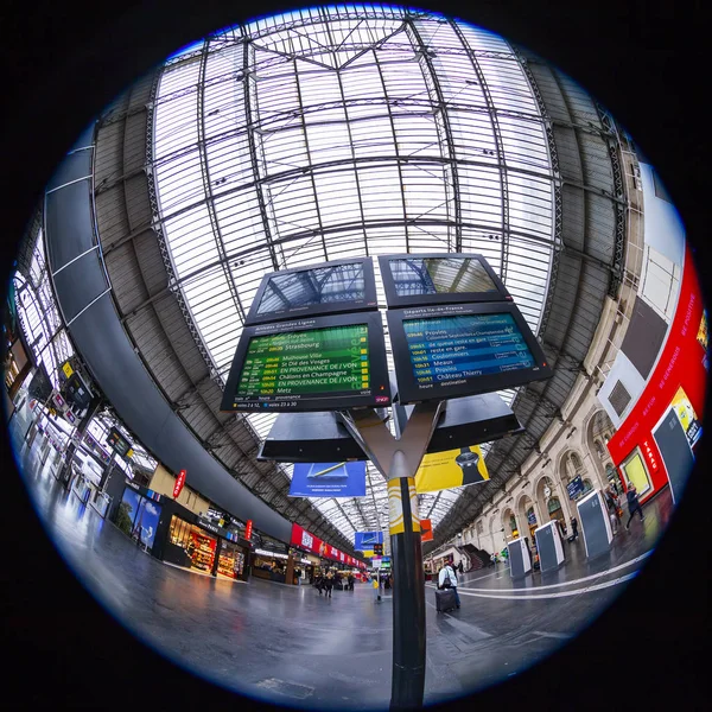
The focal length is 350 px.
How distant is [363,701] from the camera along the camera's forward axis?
2125 millimetres

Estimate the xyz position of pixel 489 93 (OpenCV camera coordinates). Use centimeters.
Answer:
(533, -1049, 1392)

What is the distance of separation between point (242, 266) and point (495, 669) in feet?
59.2

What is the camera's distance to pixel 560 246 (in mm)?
14469

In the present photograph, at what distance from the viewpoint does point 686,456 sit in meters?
1.71

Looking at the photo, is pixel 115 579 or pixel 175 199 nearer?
pixel 115 579

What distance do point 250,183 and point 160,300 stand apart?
6894mm

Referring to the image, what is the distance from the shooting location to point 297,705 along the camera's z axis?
1.83 meters

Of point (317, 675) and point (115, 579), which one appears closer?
point (317, 675)

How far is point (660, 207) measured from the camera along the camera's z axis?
2.01m

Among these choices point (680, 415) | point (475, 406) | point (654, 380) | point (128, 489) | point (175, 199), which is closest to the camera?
point (680, 415)

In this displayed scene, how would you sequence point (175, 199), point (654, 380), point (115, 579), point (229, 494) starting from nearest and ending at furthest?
1. point (654, 380)
2. point (115, 579)
3. point (175, 199)
4. point (229, 494)

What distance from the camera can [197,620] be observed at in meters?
3.84

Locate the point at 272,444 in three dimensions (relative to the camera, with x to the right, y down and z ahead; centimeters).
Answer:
(-110, 116, 457)

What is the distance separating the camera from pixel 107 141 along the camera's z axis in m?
12.2

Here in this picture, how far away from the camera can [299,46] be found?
14305 mm

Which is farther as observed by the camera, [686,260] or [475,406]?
[475,406]

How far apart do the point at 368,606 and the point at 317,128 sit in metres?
19.1

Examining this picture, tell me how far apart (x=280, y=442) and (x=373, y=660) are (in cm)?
242

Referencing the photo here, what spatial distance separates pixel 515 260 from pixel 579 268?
10.4ft

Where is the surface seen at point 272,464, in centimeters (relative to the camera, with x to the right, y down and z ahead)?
(-721, 936, 3008)

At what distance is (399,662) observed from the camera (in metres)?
2.60

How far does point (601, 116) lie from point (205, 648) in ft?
17.0
